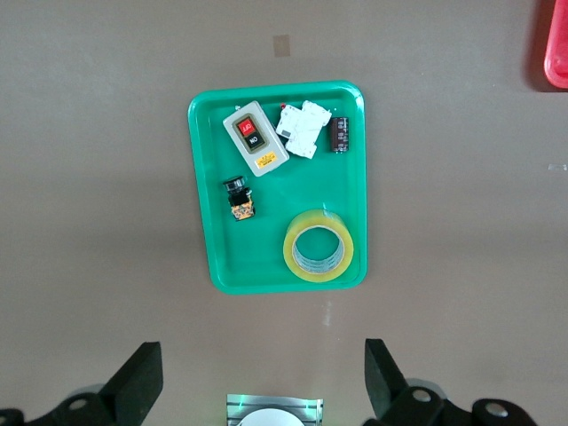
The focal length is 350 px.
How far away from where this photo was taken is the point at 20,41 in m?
0.517

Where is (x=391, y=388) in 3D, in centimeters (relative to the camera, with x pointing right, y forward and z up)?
(3.5, 11.3, -5.7)

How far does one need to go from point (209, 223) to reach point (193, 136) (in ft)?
0.453

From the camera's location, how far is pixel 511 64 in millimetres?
505

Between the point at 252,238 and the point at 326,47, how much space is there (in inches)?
12.66

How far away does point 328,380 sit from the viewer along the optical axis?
0.667 meters

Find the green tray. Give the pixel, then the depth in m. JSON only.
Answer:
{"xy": [267, 256], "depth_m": 0.600}

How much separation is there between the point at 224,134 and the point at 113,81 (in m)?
0.188

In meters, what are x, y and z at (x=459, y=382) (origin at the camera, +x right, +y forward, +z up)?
(0.334, 0.660, -0.322)

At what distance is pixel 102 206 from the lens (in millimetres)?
584

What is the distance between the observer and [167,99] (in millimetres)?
533

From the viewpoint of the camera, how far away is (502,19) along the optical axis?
48.9 centimetres

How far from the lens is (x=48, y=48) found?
1.702 ft

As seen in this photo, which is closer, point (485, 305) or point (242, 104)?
point (242, 104)

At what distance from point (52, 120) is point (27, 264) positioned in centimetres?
26.9

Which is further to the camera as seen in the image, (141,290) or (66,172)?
(141,290)

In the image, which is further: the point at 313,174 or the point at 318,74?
the point at 313,174

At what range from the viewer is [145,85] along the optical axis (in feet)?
1.734
